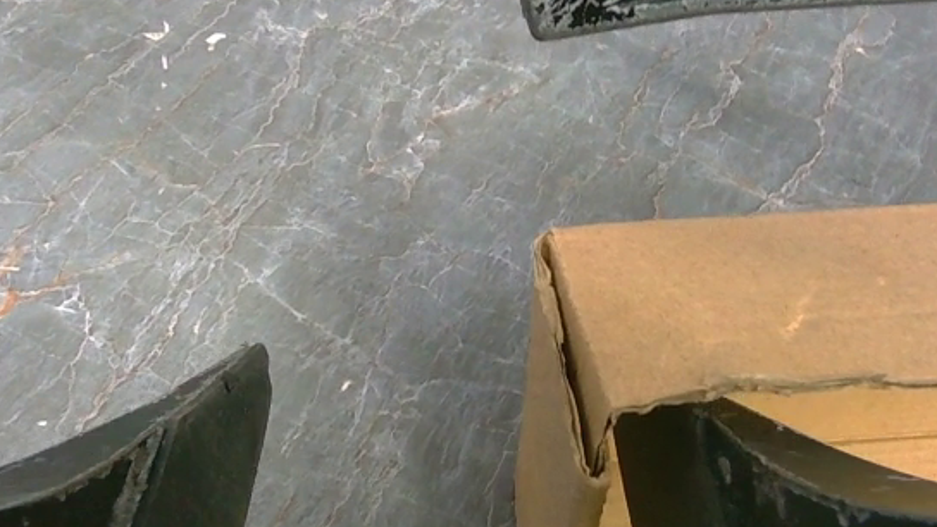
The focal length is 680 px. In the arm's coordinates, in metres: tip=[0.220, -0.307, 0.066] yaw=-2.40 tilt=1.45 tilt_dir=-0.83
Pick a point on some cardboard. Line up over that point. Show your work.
Cardboard: at (837, 321)
Spot straight below the gripper: (436, 448)
Gap right in the picture ≈ 0.062 m
Gap up in the picture ≈ -0.015 m (measured in the arm's xy plane; from this camera angle, the point appears above the landing spot)
Picture right, in the arm's axes = (cos(yaw), sin(yaw)) = (cos(-2.40), sin(-2.40)) = (-0.737, -0.675)
Picture up, in the arm's axes = (-sin(yaw), cos(yaw)) = (0.675, -0.737)
Move = gap right * picture right + gap up * picture up = 0.062 * (-0.737, -0.675) + (-0.015) * (0.675, -0.737) = (-0.056, -0.031) m
New position = tip + move = (0.220, -0.307) + (-0.056, -0.031) = (0.164, -0.338) m
Length of the move = sqrt((-0.056)^2 + (-0.031)^2) = 0.064 m
Lined up to begin with (within 0.02 m)? 0.064 >= 0.02, so no
